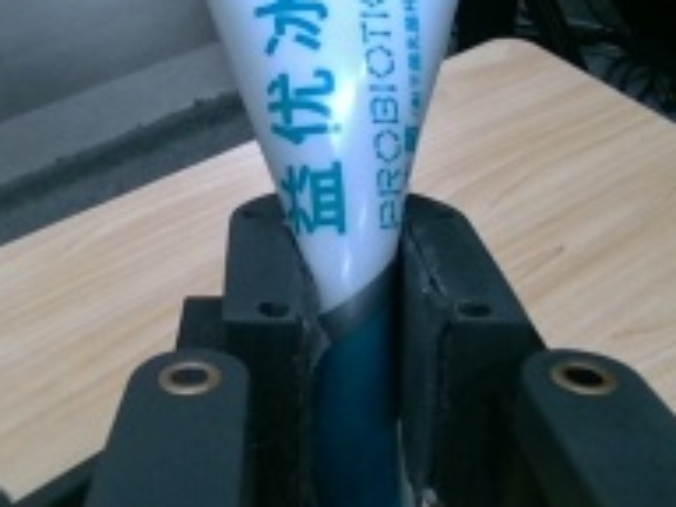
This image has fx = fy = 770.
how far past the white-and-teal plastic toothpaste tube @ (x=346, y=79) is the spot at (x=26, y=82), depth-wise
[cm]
Approximately 152.3cm

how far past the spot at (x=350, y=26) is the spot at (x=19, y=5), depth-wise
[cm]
Approximately 177.2cm

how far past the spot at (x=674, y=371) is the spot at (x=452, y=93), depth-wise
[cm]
Approximately 15.6cm

